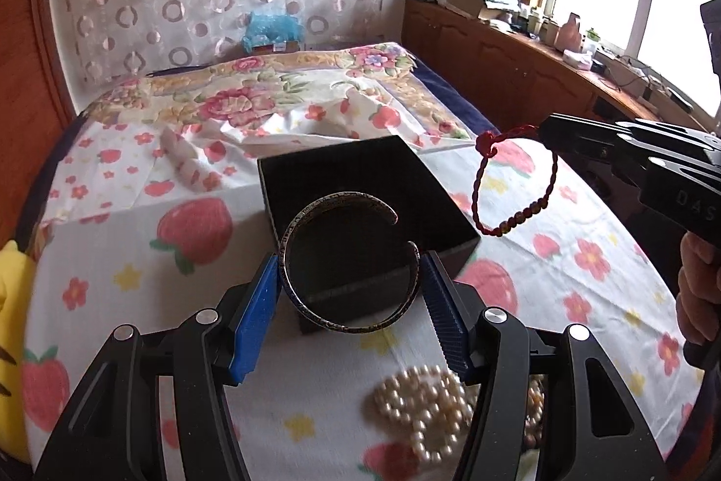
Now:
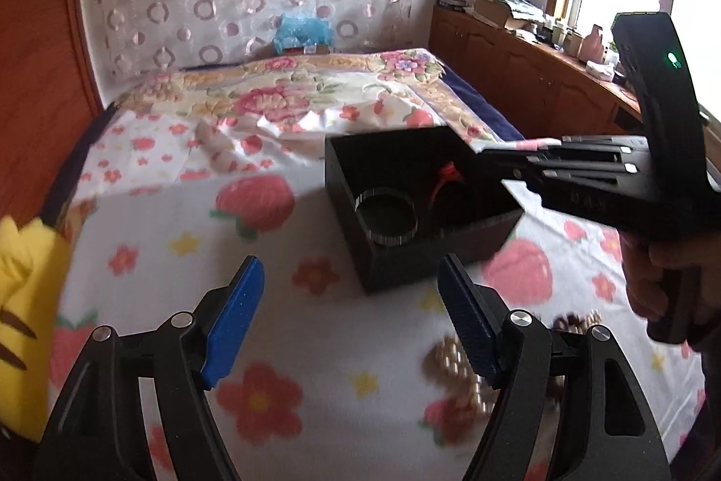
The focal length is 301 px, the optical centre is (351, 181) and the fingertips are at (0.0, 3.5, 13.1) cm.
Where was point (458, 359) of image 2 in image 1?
[400, 403]
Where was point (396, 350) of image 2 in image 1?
[334, 393]
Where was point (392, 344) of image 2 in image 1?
[329, 386]
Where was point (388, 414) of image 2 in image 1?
[326, 457]
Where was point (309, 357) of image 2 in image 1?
[243, 398]
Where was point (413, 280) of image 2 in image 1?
[353, 318]
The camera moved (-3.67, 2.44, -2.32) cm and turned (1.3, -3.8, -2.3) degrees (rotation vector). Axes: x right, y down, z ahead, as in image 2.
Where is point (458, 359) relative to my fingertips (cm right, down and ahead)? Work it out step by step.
Same point in image 1: (400, 403)
Lens distortion: too large to triangulate
Depth by eye ≈ 16.5 cm
Right of the camera ≈ 7.1 cm
Down from the camera ≈ 11.7 cm
From the fingertips = (right, down, depth) - fingertips = (7.1, 11.7, 16.5) - (0.0, 3.5, 13.1) = (7.1, 8.2, 3.4) cm
Between the fingers? no
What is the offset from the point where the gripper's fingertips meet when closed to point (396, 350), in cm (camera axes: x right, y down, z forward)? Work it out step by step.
Same point in image 1: (334, 393)
Lens distortion: too large to triangulate
Depth by eye ≈ 17.7 cm
Right of the camera ≈ 3.0 cm
Down from the camera ≈ 11.3 cm
From the fingertips = (right, down, depth) - fingertips = (3.0, 11.3, 17.7) - (0.0, 3.5, 13.1) = (3.0, 7.8, 4.6) cm
Between the fingers? no
